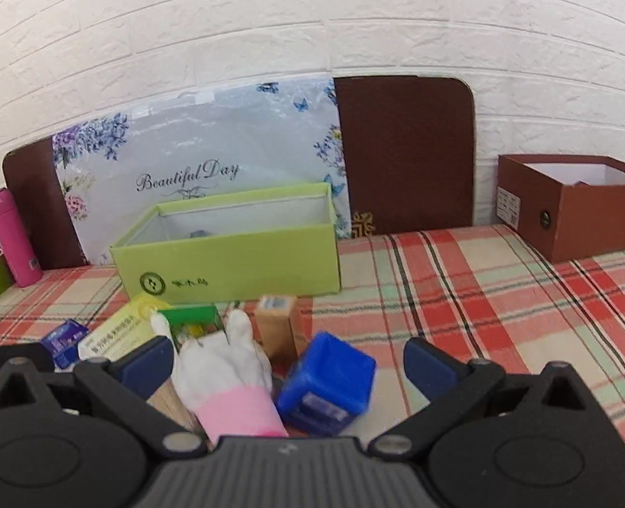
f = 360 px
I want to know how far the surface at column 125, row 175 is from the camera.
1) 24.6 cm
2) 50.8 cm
2) 50.8 cm
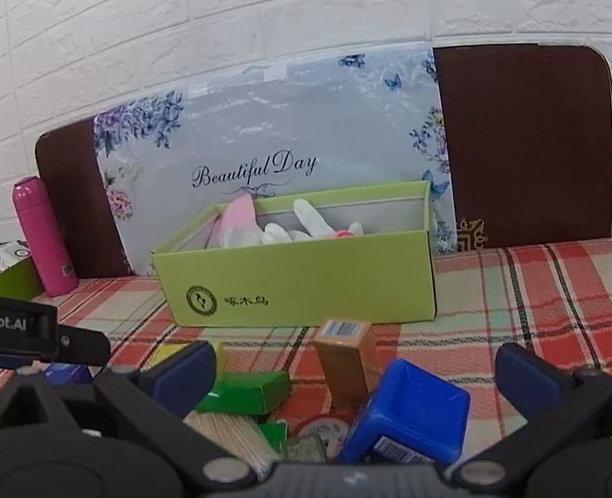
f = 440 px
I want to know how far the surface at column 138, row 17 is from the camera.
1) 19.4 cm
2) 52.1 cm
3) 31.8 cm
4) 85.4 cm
2) 52.1 cm
